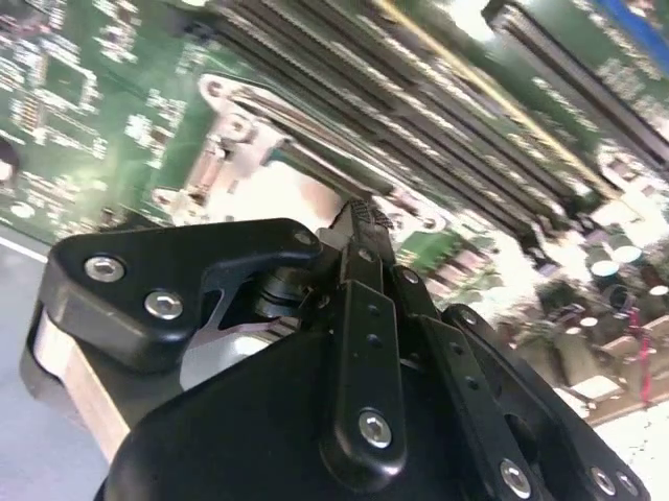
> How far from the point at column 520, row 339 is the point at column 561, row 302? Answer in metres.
~0.033m.
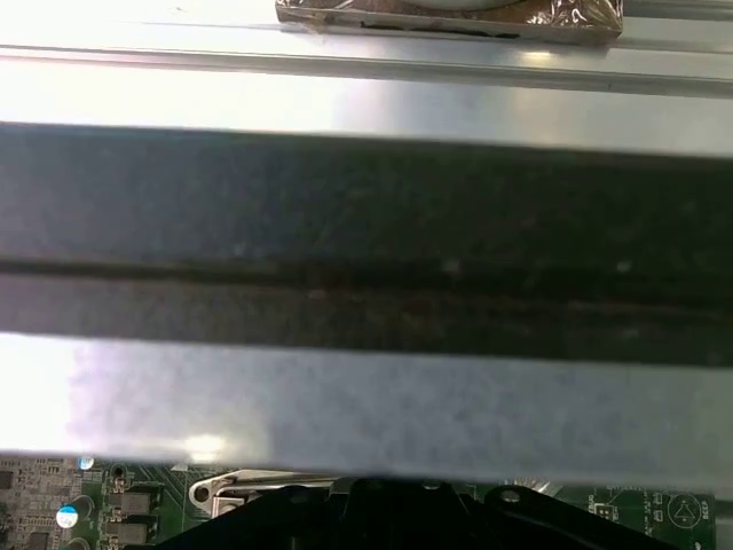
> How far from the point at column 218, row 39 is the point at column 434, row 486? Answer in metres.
~0.213m.
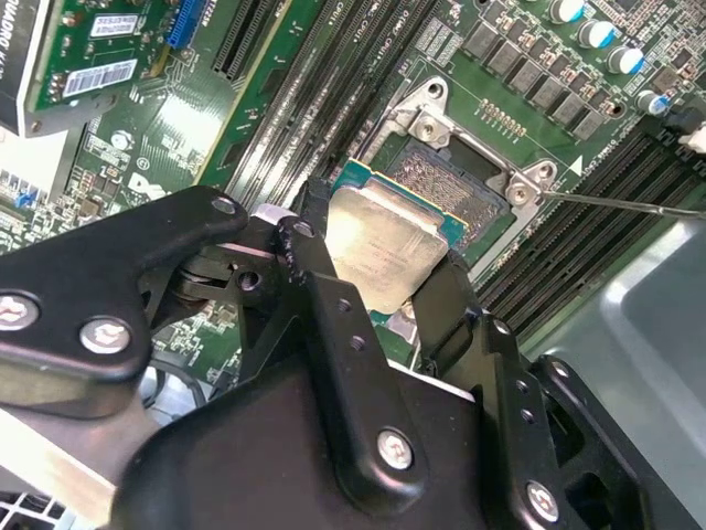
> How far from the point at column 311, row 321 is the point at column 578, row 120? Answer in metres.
~0.136m.
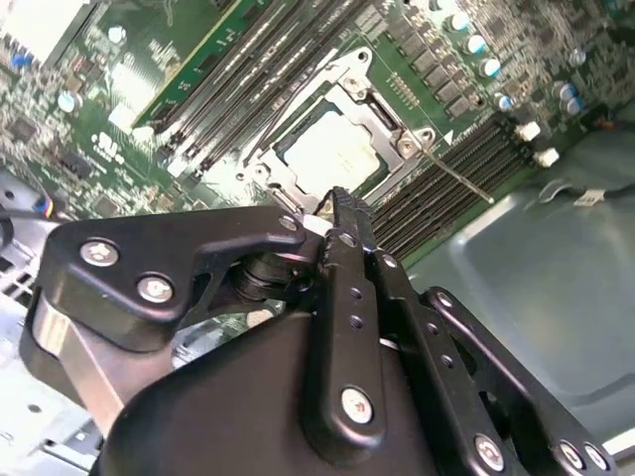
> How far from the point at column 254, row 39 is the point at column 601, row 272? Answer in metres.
~0.192m.
